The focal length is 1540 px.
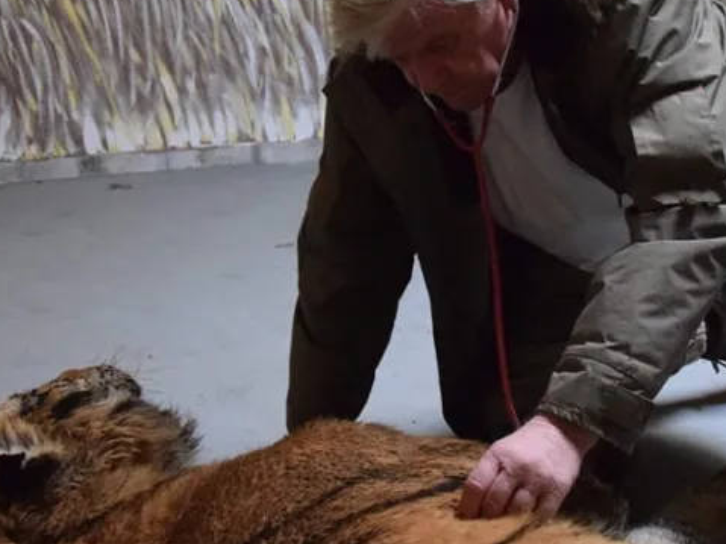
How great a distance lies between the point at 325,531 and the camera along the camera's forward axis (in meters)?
2.03

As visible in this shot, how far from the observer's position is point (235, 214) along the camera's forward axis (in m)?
5.39

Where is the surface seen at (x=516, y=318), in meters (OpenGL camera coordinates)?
(0.30, -0.09, -3.01)

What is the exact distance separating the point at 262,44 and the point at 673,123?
3991 mm

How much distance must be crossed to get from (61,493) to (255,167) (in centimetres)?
393

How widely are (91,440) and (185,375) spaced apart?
134cm

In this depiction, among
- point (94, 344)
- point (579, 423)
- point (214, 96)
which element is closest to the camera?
point (579, 423)

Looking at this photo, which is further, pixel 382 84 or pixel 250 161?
pixel 250 161

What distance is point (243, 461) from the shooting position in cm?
230

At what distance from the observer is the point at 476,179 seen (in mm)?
2736

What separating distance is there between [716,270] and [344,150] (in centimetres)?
74

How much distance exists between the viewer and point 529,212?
2.85 meters

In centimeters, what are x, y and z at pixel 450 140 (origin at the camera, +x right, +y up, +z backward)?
(15, 23, -267)

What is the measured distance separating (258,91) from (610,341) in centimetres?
420

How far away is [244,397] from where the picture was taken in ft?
11.8

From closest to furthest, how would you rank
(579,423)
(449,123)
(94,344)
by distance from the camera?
(579,423) < (449,123) < (94,344)

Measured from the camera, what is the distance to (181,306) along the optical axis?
170 inches

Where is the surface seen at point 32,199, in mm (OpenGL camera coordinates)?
(-1201, 265, -5664)

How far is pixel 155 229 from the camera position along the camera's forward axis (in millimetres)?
5202

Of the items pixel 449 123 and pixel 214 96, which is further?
pixel 214 96

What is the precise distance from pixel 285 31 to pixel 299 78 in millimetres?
201

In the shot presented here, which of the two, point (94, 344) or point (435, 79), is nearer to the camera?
point (435, 79)

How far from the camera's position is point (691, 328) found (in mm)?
2307
